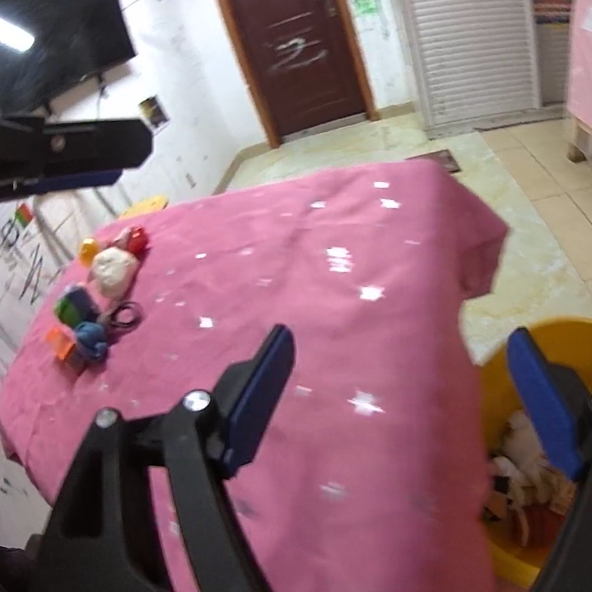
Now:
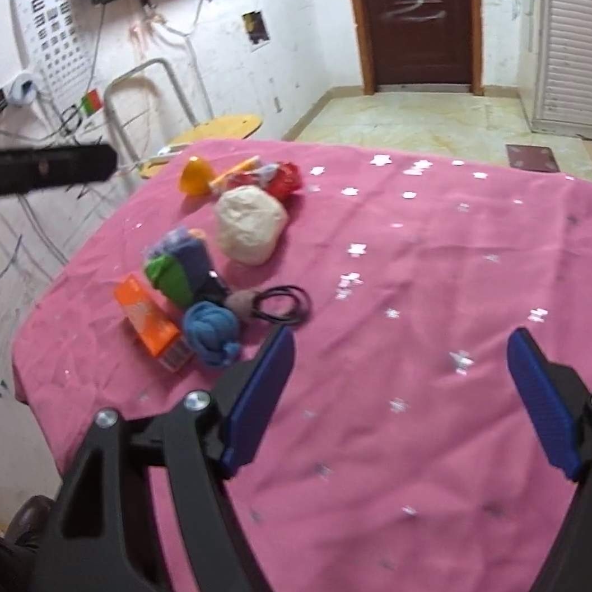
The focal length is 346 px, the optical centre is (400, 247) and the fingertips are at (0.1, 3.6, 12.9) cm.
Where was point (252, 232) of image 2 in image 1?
[111, 276]
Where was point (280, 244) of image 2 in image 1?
[133, 281]
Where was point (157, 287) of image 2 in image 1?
[63, 322]
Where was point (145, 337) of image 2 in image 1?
[59, 353]
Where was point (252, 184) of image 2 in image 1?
[113, 246]
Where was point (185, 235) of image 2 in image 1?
[74, 286]
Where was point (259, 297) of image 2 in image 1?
[114, 313]
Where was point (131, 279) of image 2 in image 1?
[54, 327]
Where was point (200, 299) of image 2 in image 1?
[83, 321]
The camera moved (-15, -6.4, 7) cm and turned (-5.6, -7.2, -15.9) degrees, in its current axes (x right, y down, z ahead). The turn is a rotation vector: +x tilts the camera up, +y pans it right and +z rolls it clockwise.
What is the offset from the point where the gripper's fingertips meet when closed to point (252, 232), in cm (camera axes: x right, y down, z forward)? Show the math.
In image 1: (111, 276)
Lens distortion: too large to triangulate
Depth by eye ≈ 22.1 cm
Right of the camera ≈ -10.1 cm
Down from the camera ≈ -1.0 cm
From the fingertips = (right, down, depth) - fingertips = (-10.1, -1.0, 22.1) - (0.1, 3.6, 12.9) = (-10.2, -4.6, 9.2) cm
Between the fingers? no
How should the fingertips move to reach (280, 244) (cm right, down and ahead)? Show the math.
In image 1: (133, 281)
Lens distortion: too large to triangulate
Depth by eye ≈ 24.5 cm
Right of the camera ≈ -8.9 cm
Down from the camera ≈ -0.2 cm
From the fingertips = (right, down, depth) - fingertips = (-8.9, -0.2, 24.5) - (0.1, 3.6, 12.9) = (-9.0, -3.8, 11.6) cm
Between the fingers? no
